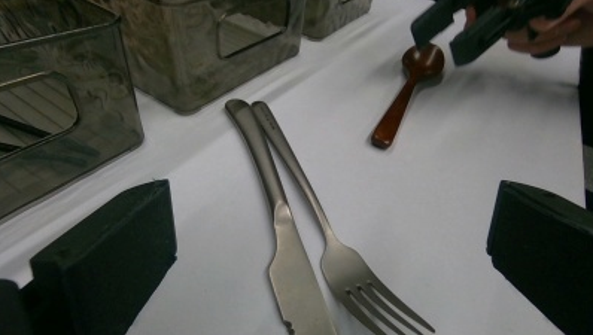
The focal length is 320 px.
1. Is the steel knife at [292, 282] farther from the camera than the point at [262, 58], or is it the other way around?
point at [262, 58]
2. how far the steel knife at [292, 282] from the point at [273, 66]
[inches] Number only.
8.1
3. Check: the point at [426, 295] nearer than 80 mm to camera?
No
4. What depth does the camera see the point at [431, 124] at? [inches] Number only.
10.4
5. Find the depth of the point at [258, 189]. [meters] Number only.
0.194
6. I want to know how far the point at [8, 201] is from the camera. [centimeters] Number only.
15.7
